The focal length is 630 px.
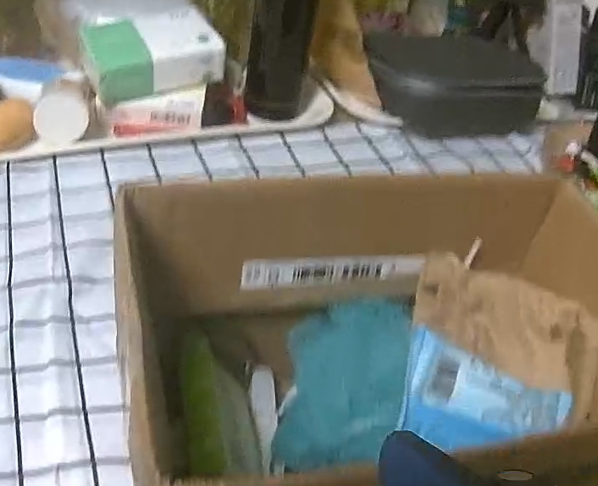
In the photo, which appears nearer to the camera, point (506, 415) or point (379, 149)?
point (506, 415)

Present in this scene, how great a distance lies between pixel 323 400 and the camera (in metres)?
0.33

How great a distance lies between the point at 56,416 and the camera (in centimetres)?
36.3

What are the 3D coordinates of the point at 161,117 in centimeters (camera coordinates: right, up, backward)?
(-13.6, 12.9, -61.8)

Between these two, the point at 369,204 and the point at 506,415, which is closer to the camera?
the point at 506,415

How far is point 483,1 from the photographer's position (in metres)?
0.81

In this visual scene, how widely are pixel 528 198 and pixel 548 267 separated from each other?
0.04 meters

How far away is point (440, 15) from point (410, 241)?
61.4 cm

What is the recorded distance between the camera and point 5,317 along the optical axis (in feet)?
1.37

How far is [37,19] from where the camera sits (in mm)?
623

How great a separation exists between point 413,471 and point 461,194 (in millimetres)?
247

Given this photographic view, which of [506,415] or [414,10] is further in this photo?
[414,10]

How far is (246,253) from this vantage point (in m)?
0.33

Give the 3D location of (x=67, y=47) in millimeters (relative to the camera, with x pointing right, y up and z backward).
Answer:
(-241, 215, -623)

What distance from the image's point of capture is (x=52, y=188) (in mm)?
537

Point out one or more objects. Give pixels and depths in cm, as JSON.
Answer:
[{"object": "black flask", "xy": [280, 5], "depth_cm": 59.6}, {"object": "light blue packet", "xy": [473, 395], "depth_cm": 29.7}, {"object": "dark case", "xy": [456, 82], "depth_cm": 65.1}, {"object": "green pack", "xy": [204, 395], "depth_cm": 32.4}, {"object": "white tray", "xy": [89, 146], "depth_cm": 57.7}, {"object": "tan drawstring bag", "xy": [506, 318], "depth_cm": 34.6}]

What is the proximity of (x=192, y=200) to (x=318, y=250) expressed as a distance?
0.249ft

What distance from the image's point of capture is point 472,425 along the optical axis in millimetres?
292
